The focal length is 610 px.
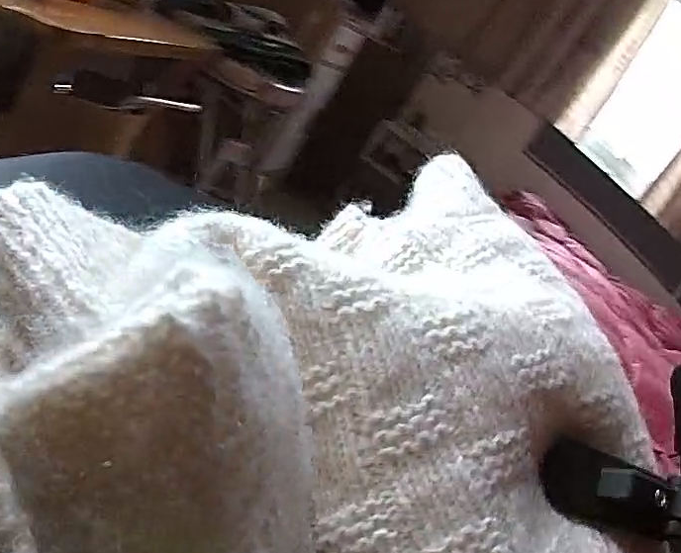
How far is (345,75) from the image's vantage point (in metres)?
2.349

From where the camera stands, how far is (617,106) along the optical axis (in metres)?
2.500

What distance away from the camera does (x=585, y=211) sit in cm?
247.1

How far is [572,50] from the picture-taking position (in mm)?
2462

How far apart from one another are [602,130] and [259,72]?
170.4 centimetres

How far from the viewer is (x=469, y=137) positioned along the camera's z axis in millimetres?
2489

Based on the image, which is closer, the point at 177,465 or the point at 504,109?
the point at 177,465

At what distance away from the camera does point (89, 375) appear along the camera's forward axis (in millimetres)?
70

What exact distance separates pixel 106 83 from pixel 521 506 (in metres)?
1.137

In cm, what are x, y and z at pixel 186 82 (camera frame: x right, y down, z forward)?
(-30.5, -42.8, 124.8)

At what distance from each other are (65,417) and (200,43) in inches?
50.66

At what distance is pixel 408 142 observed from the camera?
243.9cm

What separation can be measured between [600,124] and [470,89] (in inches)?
24.38

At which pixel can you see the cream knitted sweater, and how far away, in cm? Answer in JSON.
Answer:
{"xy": [419, 426], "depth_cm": 14.5}

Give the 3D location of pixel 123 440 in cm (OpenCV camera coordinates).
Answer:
(-2.6, 2.0, 6.9)

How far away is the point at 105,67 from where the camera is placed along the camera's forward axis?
108.2 cm

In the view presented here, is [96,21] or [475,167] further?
[475,167]

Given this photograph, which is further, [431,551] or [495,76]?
[495,76]
